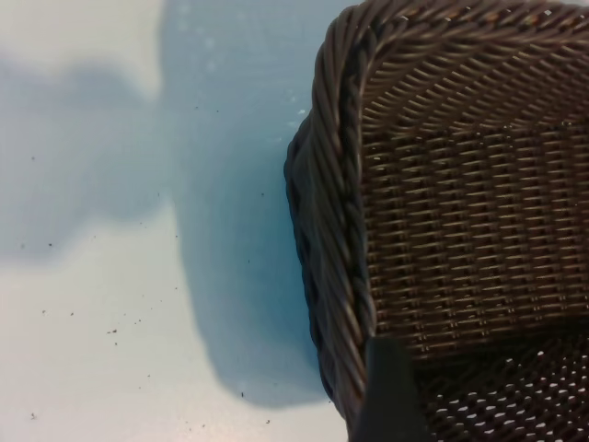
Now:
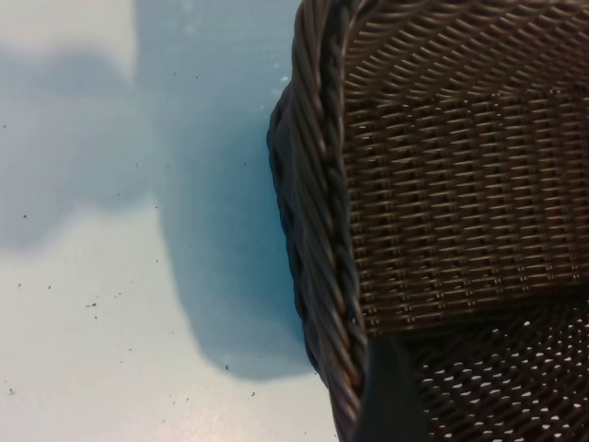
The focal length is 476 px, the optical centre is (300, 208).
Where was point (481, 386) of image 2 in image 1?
[495, 416]
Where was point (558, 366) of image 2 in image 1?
[572, 397]
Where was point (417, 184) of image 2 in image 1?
[431, 214]
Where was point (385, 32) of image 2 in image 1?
[400, 71]
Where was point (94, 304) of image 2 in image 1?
[114, 330]
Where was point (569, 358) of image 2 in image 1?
[583, 389]
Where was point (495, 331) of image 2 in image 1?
[509, 360]
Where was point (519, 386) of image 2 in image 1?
[533, 417]
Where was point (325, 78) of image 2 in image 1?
[343, 117]
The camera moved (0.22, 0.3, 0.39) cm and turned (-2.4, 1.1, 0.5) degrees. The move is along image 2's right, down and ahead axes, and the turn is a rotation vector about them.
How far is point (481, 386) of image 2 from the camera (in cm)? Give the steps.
Match in image 1: (495, 416)
Lens distortion: small
With the camera's turn undone = (495, 416) rotated by (2.4, -1.1, -0.5) degrees = (483, 390)
Parallax in y = 390 - 386 = 4 px, too small to triangulate
Estimated depth ≈ 15.4 cm
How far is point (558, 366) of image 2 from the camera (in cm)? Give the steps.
Match in image 1: (572, 397)
Lens distortion: small
With the camera's turn undone = (572, 397) rotated by (2.4, -1.1, -0.5) degrees = (557, 370)
Parallax in y = 370 - 366 = 4 px, too small to triangulate
Estimated depth ≈ 15.9 cm
